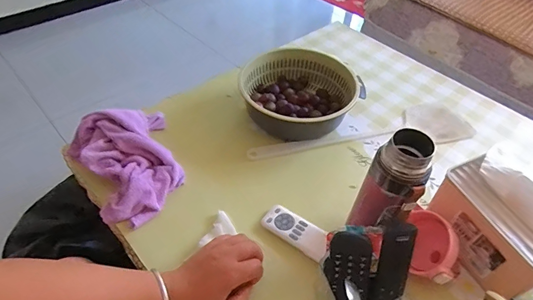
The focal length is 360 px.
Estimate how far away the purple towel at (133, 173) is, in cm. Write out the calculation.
Edges: (92, 112), (150, 220)
Actual size ≈ 20.0 cm
Size in the image = √((150 − 92)² + (220 − 112)²) = 123 px
Depth = focal length × actual size ÷ size in the image = 360 × 20.0 ÷ 123 = 58.5 cm
